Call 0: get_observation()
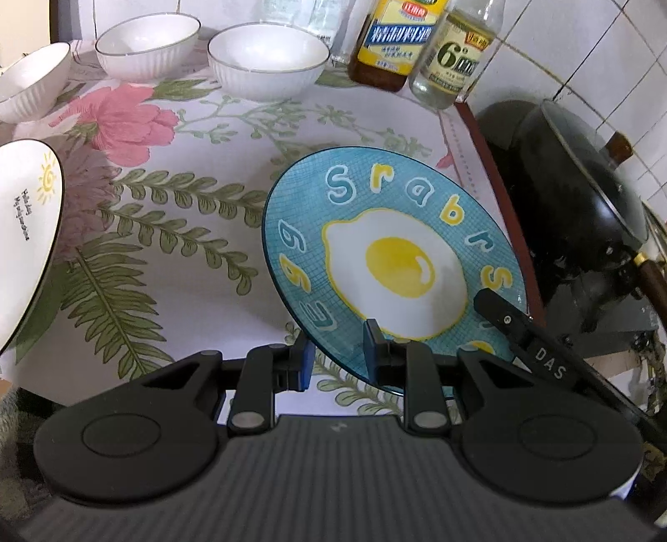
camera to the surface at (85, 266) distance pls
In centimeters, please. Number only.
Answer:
16.6
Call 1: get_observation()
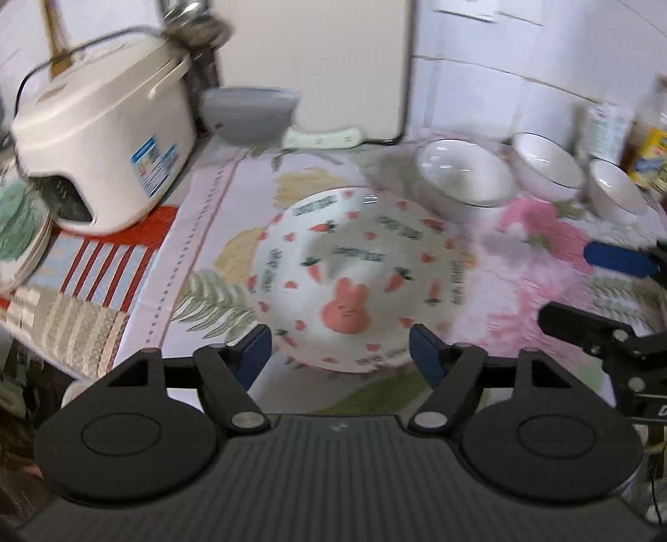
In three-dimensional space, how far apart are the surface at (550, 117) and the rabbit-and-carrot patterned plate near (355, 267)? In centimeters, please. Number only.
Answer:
43.4
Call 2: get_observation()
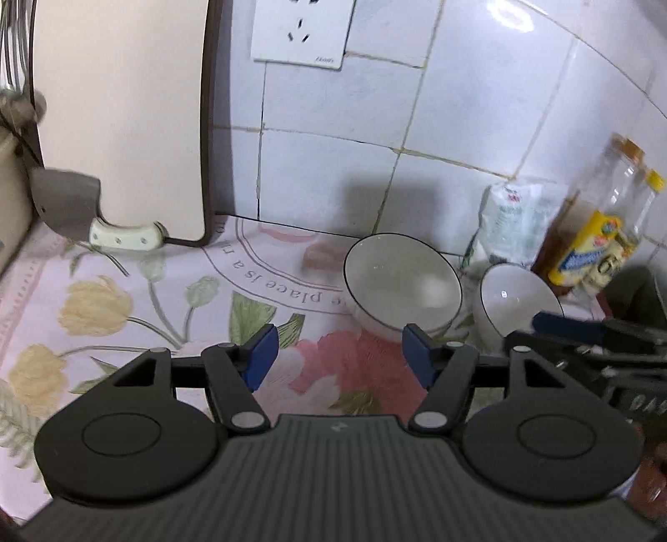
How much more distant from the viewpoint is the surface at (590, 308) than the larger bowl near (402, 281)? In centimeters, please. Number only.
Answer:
6.2
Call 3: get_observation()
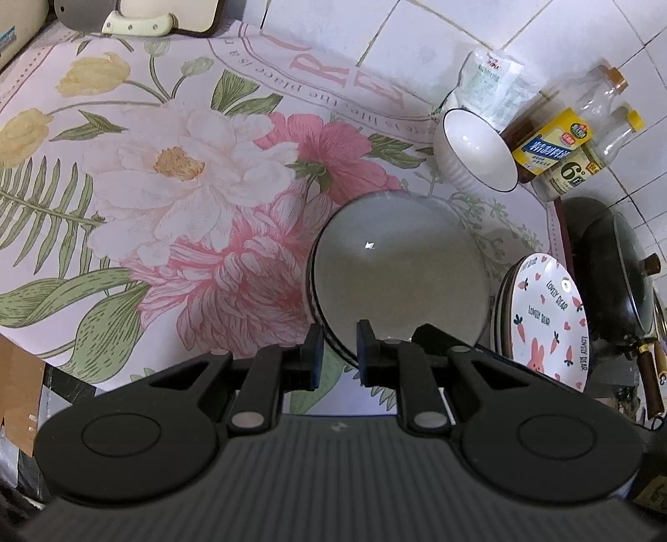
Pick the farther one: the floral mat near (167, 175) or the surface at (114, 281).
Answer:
floral mat near (167, 175)
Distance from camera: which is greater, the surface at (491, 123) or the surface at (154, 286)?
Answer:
surface at (491, 123)
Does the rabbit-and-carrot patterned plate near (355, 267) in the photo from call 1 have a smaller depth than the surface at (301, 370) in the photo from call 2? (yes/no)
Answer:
no
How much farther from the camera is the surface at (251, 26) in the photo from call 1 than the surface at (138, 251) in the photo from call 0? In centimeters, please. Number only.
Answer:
13.9
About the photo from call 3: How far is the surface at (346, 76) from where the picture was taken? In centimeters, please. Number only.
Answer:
36.7
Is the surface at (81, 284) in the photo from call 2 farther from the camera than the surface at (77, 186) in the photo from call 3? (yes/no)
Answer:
yes
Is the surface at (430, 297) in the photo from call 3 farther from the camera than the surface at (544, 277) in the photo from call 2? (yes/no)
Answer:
no
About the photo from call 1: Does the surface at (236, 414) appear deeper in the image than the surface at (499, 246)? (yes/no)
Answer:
no
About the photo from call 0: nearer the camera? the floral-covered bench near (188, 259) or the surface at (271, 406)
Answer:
surface at (271, 406)
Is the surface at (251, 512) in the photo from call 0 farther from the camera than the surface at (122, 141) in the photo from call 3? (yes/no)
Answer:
no
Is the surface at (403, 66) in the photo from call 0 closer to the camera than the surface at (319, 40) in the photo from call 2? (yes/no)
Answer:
no
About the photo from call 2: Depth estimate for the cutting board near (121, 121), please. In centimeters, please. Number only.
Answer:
24.8
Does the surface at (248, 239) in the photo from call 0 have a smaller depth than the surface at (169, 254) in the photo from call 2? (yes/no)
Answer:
yes
